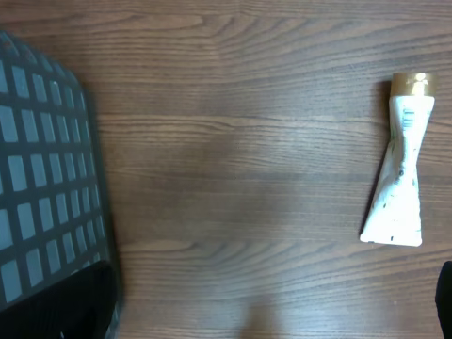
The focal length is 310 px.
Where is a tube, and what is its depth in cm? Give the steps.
Location: (393, 225)
Endpoints: (390, 243), (406, 72)
Span in pixels = sqrt((406 - 390)**2 + (243 - 72)**2) = 172 px
Real span ~ 20.4 cm
Depth = focal length * real span / span in pixels = 310 * 20.4 / 172 = 36.8 cm
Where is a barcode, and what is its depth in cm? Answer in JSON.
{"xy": [409, 113], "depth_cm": 33.3}
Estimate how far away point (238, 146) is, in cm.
39.1
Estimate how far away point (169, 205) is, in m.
0.397
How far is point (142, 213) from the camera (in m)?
0.398
